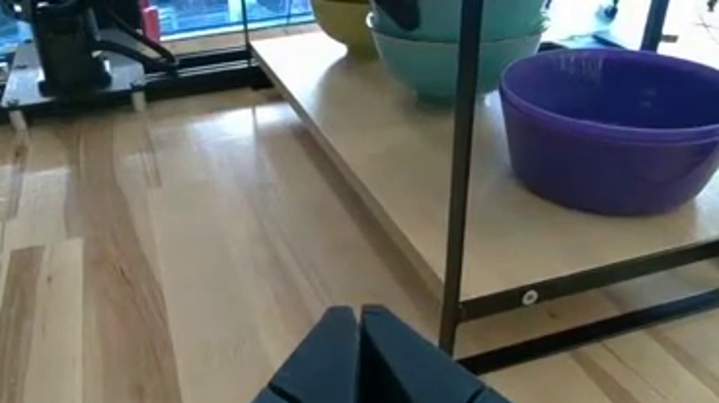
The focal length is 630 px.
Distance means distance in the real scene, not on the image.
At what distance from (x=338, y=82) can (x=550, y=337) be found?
25.7 centimetres

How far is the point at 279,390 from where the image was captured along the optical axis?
0.072 m

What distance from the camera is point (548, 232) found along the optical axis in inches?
12.28

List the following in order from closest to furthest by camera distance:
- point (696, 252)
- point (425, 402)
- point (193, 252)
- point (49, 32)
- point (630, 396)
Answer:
point (425, 402) → point (630, 396) → point (696, 252) → point (193, 252) → point (49, 32)

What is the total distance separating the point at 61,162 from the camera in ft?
1.566

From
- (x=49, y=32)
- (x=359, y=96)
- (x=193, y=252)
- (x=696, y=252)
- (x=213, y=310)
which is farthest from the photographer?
(x=49, y=32)

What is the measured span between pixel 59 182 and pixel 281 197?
0.556 feet

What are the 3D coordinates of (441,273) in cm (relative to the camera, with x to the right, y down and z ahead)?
(3.5, 3.2, 28.4)

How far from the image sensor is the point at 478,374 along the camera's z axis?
290mm

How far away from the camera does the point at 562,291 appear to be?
0.936 ft

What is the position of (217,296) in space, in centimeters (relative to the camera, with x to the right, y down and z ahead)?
(-7.7, 5.2, 34.0)

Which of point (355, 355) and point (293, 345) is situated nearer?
point (355, 355)

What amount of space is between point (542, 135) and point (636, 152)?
0.044m

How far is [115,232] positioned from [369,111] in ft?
0.603

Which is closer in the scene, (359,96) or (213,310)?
(213,310)

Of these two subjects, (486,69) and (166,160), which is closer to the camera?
(486,69)

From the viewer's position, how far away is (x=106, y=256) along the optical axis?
0.373 metres

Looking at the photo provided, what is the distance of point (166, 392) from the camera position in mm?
282

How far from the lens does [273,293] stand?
1.126 ft

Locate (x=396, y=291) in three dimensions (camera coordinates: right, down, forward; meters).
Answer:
(0.019, 0.048, 0.344)

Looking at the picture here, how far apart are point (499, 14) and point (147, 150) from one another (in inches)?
11.00

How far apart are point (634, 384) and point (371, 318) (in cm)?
23.0

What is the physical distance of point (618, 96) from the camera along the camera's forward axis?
381 millimetres
